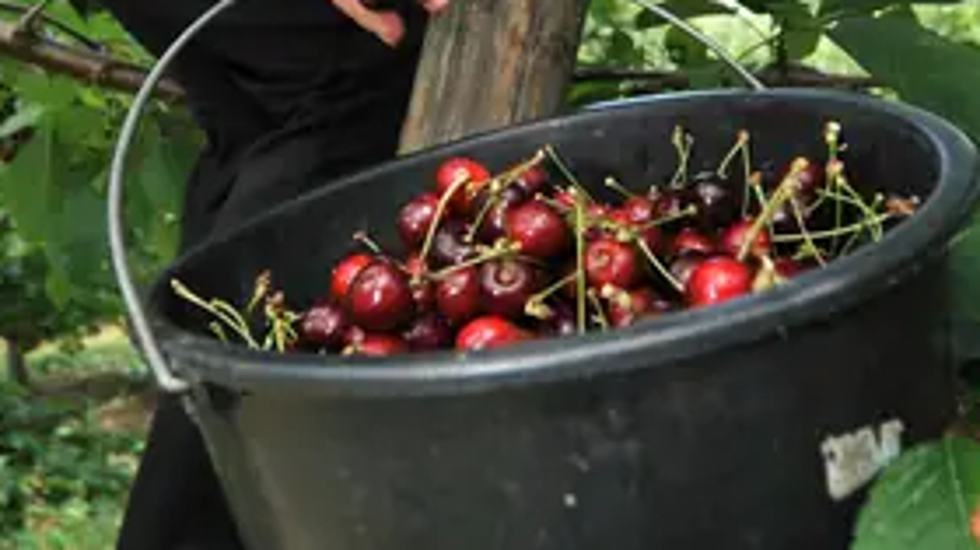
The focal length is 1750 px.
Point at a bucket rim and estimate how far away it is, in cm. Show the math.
Position in the image: (614, 341)
Edge pixels: (173, 362), (978, 194)
Apparent size = √((978 − 173)² + (362 − 194)²) = 822 px
Real size ≈ 28.1 cm
Distance = focal length × real size / apparent size = 1750 × 28.1 / 822 = 59.8 cm
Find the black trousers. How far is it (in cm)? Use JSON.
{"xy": [260, 145], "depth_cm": 119.9}
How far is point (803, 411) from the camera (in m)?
0.624
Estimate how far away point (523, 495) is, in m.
0.618
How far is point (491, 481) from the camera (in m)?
0.619
